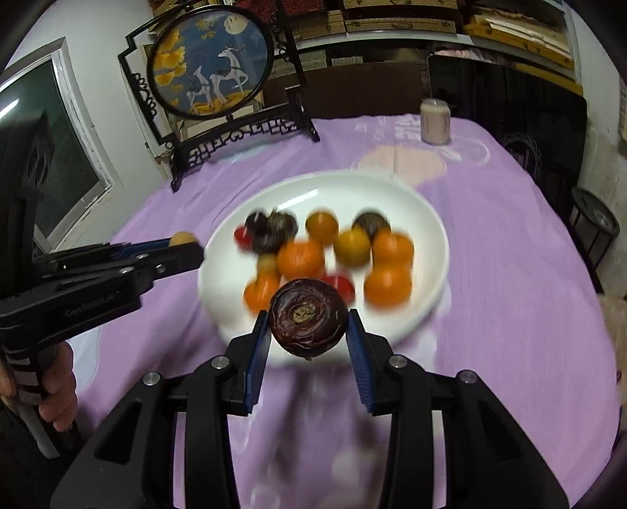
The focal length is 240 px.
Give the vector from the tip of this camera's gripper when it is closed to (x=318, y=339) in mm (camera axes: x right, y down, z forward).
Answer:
(3, 1, -23)

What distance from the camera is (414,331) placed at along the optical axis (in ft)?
0.588

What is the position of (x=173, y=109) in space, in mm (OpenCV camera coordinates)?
(-334, -358, 436)

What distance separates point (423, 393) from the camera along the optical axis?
0.058m

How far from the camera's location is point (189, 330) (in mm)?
227

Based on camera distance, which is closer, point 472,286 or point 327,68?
point 472,286

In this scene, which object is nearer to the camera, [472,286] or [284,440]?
[284,440]

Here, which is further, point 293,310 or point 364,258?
point 364,258

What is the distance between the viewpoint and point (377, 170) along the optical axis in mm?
363

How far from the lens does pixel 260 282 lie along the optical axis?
0.208 meters

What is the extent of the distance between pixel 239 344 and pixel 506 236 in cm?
29.0

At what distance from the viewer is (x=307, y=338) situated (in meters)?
0.106

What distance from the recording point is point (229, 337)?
176 mm

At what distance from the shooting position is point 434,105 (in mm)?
357

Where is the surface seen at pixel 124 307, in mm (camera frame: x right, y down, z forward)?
(-79, 22, 78)

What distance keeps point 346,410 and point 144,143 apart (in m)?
1.640

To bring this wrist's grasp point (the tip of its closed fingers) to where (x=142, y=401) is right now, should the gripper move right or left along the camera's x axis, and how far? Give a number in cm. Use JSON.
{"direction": "left", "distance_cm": 5.2}

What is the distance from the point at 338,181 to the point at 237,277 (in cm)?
18.1

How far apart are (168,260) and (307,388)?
0.137m

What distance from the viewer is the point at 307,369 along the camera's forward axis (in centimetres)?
18.0

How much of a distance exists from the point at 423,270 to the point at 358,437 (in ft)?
0.493

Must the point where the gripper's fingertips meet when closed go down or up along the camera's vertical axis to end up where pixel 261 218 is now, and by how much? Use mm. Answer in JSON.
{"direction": "up", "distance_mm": 76}

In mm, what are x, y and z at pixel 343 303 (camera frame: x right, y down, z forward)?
(17, 24, 118)

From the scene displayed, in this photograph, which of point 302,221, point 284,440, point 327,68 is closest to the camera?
point 284,440

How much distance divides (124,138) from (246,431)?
1.561 meters

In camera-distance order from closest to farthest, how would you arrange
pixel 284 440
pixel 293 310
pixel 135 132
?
1. pixel 293 310
2. pixel 284 440
3. pixel 135 132

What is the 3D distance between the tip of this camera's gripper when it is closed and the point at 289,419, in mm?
93
